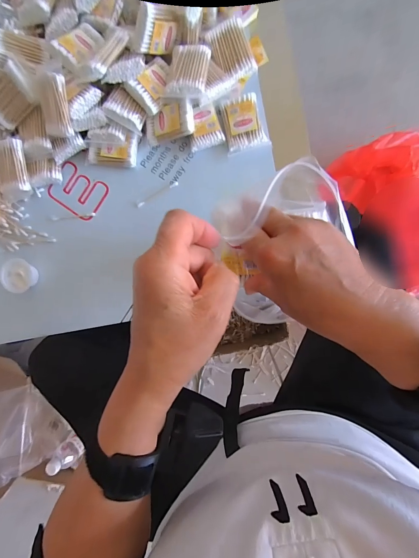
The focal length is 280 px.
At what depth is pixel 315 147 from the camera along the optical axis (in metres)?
0.89

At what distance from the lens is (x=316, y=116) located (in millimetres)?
891

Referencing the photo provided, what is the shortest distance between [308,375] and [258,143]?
1.151ft

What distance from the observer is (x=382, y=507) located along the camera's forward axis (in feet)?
0.51

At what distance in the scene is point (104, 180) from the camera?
1.515ft

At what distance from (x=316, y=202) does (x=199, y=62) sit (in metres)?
0.31

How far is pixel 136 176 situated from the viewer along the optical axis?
1.498 feet

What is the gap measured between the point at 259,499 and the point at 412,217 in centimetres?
73.6

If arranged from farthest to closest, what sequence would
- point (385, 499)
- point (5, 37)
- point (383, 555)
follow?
1. point (5, 37)
2. point (385, 499)
3. point (383, 555)

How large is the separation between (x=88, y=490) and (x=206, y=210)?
14.45 inches

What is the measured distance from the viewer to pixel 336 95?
867 mm

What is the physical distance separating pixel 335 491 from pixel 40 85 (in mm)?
544

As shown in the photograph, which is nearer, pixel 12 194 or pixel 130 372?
pixel 130 372

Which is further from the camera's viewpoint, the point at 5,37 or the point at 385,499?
the point at 5,37

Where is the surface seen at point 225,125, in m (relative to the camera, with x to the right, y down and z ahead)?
(0.024, -0.233, 0.431)

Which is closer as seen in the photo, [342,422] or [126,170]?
[342,422]

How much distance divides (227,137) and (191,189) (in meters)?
0.10

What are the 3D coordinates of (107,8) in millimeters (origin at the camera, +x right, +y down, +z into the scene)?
(-150, -398, 416)

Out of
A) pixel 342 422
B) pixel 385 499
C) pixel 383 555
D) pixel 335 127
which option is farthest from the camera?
pixel 335 127

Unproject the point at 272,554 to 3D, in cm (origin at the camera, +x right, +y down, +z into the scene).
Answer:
(3.3, 14.6, 15.0)

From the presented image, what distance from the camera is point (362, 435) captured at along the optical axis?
324 mm

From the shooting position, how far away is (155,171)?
0.46 m

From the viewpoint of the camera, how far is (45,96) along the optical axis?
1.279 feet
